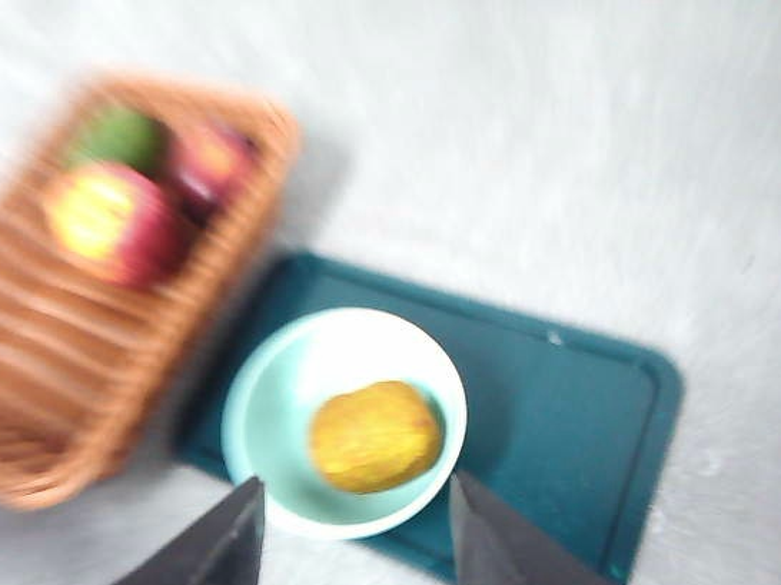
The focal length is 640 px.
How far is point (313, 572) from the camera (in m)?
0.353
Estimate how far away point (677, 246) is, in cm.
39.9
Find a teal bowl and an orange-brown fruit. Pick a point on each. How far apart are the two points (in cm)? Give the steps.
Teal bowl: pixel (269, 415), depth ≈ 35.7 cm
Orange-brown fruit: pixel (375, 436), depth ≈ 32.9 cm
Offset across the image ≈ 5.8 cm
Depth offset = 35.7 − 32.9 = 2.8 cm
Total distance = √(offset across the image² + depth offset²) = √(5.8² + 2.8²) = 6.4 cm
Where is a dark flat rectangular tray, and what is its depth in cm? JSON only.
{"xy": [558, 431], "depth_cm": 35.8}
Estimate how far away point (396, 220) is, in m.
0.455
